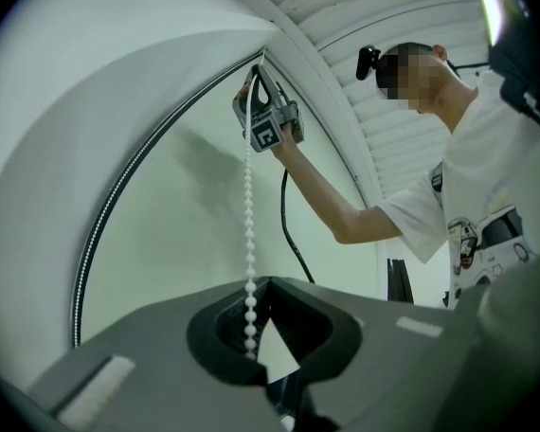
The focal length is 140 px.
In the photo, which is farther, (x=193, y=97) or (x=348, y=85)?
(x=348, y=85)

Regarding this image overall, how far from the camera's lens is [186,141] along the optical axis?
0.280m

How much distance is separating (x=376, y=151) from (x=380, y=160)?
0.197 metres

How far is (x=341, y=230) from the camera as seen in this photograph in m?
0.321

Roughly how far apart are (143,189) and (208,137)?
0.207 metres

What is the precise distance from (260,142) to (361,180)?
194.1cm

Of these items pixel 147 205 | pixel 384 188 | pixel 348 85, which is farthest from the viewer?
pixel 384 188

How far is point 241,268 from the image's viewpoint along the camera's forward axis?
330mm

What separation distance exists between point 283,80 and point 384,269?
3.127 metres

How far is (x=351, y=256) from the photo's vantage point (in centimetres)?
100.6

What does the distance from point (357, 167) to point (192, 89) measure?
1806mm

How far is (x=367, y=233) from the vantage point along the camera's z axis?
30.4cm

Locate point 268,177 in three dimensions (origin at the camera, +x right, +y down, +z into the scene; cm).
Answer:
(-0.5, -12.7, 46.1)

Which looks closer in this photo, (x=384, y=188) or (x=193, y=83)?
(x=193, y=83)

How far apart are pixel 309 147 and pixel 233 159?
0.609 metres

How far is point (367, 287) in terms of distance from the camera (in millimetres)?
1361

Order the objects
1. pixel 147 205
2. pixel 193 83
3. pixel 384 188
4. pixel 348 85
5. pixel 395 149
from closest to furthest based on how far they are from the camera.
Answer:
1. pixel 147 205
2. pixel 193 83
3. pixel 348 85
4. pixel 395 149
5. pixel 384 188

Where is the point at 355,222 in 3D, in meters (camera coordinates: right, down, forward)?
(0.202, 0.016, 0.309)

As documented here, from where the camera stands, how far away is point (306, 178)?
0.994 ft

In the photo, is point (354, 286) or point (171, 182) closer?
point (171, 182)

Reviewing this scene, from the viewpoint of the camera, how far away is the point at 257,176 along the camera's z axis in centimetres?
42.3

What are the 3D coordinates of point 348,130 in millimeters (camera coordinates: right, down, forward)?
(778, -845, 1179)

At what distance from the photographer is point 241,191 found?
1.220 ft
